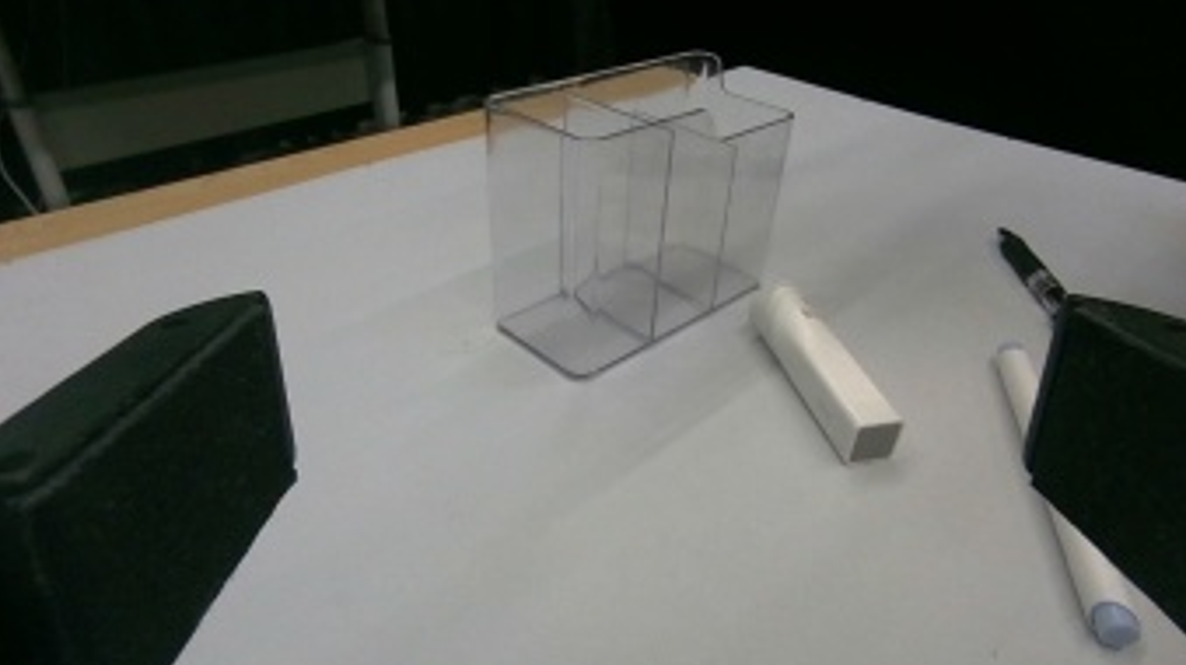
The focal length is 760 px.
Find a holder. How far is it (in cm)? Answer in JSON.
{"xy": [634, 155], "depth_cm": 27.0}
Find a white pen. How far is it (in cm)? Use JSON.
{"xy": [1117, 631], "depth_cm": 21.3}
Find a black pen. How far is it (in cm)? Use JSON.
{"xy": [1040, 285], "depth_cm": 37.6}
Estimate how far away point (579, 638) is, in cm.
21.6
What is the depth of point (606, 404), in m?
0.304
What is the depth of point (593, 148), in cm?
25.5
